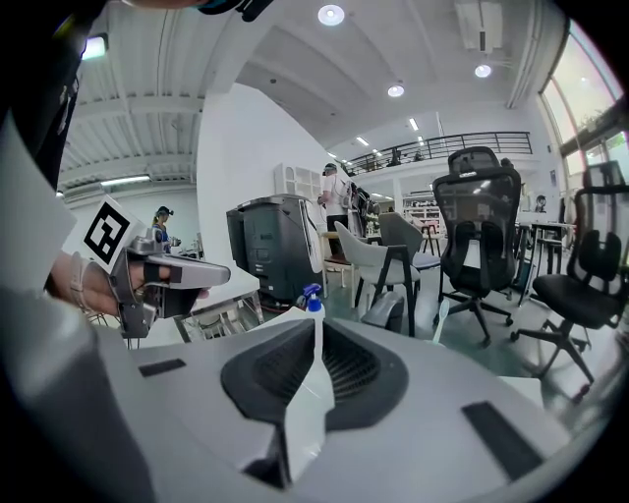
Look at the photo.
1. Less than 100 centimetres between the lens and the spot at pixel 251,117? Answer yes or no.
no
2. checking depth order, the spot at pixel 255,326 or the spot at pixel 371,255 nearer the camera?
the spot at pixel 371,255
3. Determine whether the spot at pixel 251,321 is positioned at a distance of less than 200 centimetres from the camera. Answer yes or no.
yes
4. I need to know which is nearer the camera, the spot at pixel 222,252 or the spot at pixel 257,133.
the spot at pixel 222,252
